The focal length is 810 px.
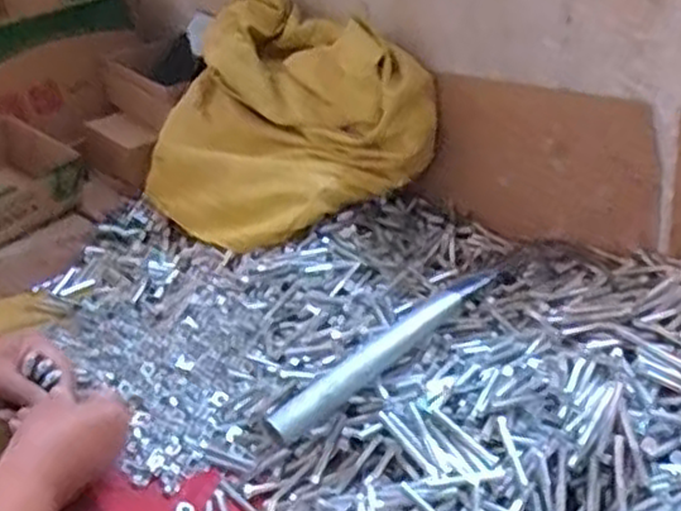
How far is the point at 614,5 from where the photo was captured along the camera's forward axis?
628 mm

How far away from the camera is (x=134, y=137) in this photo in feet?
3.641

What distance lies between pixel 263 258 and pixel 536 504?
35.9 centimetres

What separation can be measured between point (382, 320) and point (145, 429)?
0.231m

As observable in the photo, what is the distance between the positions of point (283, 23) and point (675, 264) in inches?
17.89

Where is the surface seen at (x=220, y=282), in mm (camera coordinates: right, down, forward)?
(-118, 27, 796)

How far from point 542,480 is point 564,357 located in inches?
4.12

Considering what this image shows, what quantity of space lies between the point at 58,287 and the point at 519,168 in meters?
0.541

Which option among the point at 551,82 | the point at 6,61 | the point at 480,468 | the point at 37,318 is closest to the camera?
the point at 480,468

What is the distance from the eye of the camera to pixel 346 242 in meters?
0.791

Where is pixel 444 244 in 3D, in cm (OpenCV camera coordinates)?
(10.2, -1.0, 80.4)

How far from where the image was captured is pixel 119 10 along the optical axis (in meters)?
1.093

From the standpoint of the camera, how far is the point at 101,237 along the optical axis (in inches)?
38.36

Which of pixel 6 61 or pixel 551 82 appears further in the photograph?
pixel 6 61

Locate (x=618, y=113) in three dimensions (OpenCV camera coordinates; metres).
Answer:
(0.223, -0.113, 0.659)

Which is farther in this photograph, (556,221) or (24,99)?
(24,99)

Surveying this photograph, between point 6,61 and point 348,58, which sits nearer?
point 348,58

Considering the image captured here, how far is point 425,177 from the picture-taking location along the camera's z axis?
0.845 metres

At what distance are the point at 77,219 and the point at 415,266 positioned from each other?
437 millimetres

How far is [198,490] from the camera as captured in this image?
25.24 inches

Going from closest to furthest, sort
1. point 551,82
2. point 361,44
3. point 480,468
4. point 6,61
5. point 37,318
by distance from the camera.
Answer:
1. point 480,468
2. point 551,82
3. point 361,44
4. point 37,318
5. point 6,61

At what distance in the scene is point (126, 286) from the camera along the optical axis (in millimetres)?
881

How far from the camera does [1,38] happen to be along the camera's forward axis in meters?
1.012
